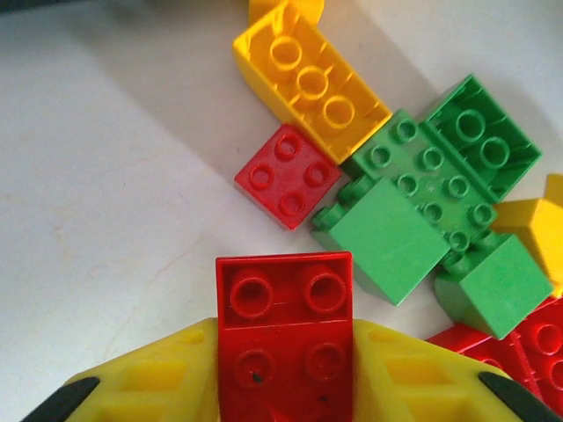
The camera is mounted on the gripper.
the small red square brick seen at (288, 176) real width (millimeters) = 31
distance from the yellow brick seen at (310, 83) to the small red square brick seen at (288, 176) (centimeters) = 3.9
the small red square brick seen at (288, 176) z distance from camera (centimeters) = 13.6
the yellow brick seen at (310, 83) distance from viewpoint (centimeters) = 14.0
